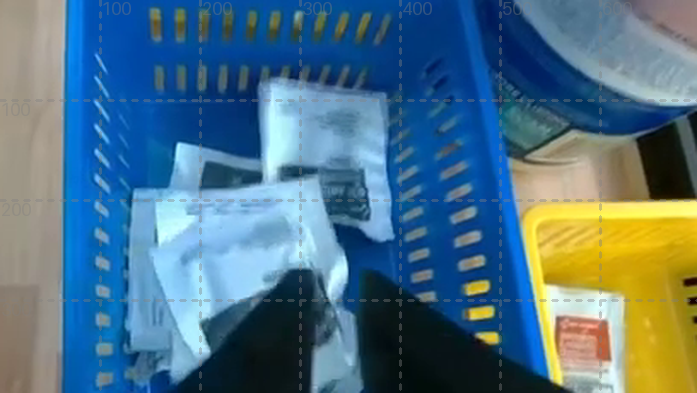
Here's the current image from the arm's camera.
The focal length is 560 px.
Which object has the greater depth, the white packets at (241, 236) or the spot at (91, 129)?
white packets at (241, 236)
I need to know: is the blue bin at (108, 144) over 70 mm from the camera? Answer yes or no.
Yes.
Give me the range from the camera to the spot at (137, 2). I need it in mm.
146
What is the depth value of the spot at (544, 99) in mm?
174
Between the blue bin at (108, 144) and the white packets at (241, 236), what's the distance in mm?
44
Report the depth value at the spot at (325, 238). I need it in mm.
158
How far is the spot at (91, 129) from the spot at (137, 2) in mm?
40
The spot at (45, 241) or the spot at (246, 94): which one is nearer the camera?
spot at (45, 241)
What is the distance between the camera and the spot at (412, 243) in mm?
188
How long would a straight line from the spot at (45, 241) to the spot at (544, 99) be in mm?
162
